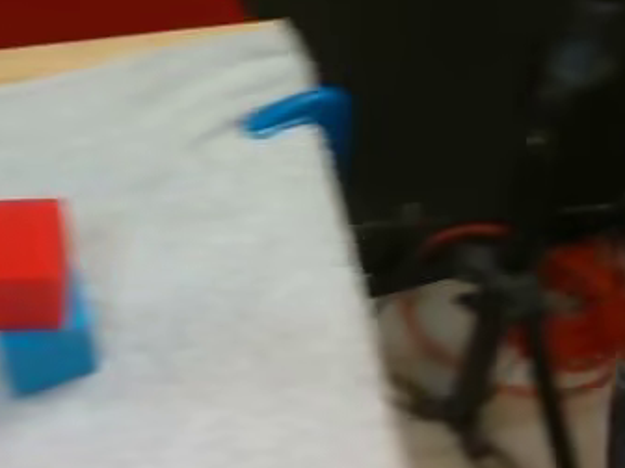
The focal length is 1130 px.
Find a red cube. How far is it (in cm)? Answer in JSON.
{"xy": [15, 240], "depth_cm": 45.6}
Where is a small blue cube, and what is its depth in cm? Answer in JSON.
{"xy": [43, 361], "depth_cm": 48.7}
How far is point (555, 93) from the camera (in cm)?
82.9
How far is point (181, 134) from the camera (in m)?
0.599
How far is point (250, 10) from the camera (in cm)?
106.3
